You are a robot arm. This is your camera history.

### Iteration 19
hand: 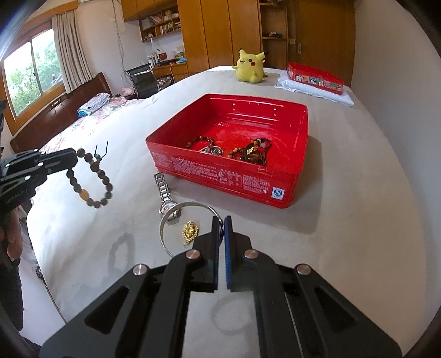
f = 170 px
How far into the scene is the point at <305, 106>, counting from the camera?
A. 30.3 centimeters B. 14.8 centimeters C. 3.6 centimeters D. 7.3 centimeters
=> A

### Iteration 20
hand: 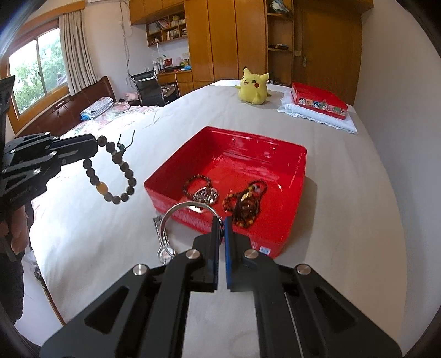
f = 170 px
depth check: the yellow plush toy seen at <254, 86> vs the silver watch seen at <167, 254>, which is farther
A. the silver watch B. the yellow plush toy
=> B
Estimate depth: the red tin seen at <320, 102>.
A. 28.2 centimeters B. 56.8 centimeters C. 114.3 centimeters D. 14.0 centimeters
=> B
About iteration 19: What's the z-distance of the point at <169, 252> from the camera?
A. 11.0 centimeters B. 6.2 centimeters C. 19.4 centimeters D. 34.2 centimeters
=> C
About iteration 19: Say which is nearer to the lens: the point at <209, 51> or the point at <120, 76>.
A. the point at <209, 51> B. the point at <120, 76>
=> A
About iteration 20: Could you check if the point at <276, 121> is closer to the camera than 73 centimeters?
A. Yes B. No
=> A
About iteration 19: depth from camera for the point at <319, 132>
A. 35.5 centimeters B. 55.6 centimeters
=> A
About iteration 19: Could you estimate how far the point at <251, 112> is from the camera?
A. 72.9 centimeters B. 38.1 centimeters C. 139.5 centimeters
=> B
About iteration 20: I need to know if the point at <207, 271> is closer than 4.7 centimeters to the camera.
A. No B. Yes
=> A
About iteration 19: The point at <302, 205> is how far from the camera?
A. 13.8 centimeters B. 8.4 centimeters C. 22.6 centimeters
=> C
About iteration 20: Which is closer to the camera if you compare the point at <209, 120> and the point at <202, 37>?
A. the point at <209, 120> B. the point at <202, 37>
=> A
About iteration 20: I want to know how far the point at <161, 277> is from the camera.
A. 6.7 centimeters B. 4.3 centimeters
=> A
